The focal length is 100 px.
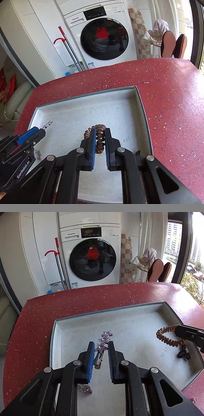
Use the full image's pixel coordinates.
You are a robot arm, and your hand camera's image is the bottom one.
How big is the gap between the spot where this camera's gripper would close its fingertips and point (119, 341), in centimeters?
7.0

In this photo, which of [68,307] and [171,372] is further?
[68,307]

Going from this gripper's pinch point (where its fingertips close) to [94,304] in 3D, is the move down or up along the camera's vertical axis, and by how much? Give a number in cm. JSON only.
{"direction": "up", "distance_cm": 6.9}

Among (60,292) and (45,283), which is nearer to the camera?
(60,292)

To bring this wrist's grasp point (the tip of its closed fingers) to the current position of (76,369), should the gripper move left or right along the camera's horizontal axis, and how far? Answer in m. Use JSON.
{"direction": "left", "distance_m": 0.020}

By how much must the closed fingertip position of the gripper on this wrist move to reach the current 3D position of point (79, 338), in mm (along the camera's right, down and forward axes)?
(-47, 10, 66)

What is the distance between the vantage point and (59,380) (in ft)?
0.193

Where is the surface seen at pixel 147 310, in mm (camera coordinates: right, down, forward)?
(120, -9, 235)

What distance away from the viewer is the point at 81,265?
912 mm

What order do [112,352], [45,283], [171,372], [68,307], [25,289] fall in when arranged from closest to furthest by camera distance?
[112,352], [171,372], [68,307], [25,289], [45,283]

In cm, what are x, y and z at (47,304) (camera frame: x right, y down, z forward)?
(-18.6, -3.6, 29.4)

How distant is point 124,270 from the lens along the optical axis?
1109 millimetres

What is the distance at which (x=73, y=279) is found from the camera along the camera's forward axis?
102.2 centimetres

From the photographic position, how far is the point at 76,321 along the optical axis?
20.7 cm

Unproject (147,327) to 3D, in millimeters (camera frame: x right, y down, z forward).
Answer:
(107, 31, 209)

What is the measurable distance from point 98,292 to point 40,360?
0.866 feet

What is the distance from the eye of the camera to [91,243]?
760 millimetres

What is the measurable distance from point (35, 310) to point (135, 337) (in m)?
0.319

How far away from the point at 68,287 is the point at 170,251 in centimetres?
145.2

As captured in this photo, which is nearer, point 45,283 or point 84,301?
point 84,301

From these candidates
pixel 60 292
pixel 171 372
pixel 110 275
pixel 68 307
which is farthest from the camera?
pixel 110 275

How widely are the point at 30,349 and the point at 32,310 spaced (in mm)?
156

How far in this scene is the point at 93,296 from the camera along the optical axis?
1.014 feet

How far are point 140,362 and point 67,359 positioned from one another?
137 millimetres

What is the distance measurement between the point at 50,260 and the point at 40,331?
36.02 inches

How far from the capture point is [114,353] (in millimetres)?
87

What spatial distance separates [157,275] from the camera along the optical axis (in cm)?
66.7
